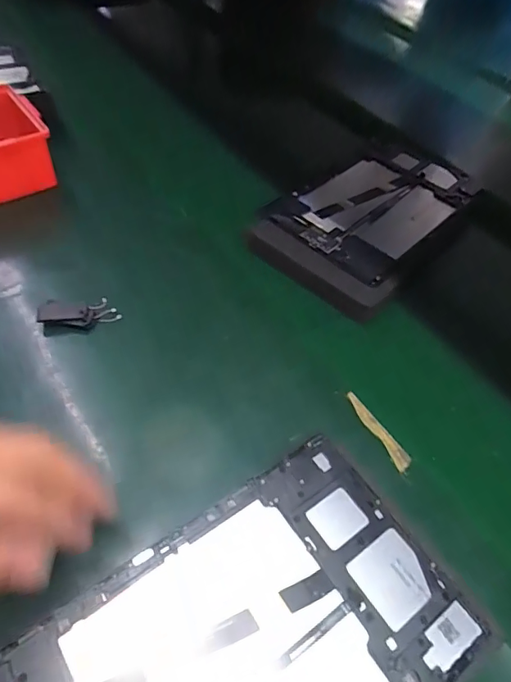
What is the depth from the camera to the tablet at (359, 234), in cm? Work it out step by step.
Edges: (307, 289), (435, 161)
Physical span across the line of sight ~ 19.9 cm
Span in the image = sqrt((435 - 307)**2 + (289 - 161)**2) = 181 px
Focal length ~ 470 px
Depth = focal length * physical span / span in the image = 470 * 19.9 / 181 = 51.7 cm
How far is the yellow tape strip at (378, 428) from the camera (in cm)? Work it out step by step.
Edges: (349, 391), (408, 469)
Physical span across the line of sight ~ 7.6 cm
Span in the image = sqrt((408 - 349)**2 + (469 - 391)**2) = 98 px
Depth = focal length * physical span / span in the image = 470 * 7.6 / 98 = 36.4 cm
